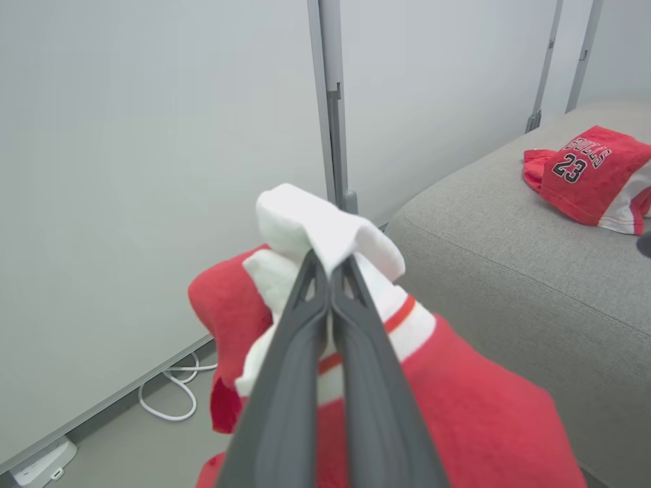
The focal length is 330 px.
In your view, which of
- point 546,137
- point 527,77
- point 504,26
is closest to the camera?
point 546,137

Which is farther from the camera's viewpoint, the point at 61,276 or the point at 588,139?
the point at 61,276

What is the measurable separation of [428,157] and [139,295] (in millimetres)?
847

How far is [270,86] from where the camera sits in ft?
1.95

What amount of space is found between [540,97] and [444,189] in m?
1.09

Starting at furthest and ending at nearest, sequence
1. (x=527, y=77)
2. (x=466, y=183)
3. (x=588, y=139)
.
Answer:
(x=527, y=77)
(x=466, y=183)
(x=588, y=139)

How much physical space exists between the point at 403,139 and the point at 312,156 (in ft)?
1.03

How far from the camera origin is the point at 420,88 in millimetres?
846

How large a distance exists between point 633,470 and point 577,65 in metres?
1.34

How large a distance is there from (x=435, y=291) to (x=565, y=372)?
0.606ft

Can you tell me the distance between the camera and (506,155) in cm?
65.7

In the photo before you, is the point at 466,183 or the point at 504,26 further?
the point at 504,26

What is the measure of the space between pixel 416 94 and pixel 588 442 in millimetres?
792

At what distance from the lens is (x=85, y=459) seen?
605 mm

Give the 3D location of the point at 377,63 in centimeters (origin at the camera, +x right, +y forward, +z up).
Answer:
(11.7, 72.5, 40.7)

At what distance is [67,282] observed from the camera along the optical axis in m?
0.51

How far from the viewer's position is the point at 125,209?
0.52 metres

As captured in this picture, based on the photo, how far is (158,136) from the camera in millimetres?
511

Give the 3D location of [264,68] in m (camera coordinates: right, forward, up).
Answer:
(-0.106, 0.574, 0.310)

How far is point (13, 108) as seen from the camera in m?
0.39

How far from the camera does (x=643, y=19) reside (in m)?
0.94

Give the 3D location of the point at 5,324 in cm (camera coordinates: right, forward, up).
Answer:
(-46.2, 47.7, -11.6)

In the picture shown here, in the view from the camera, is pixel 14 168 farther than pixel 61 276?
No
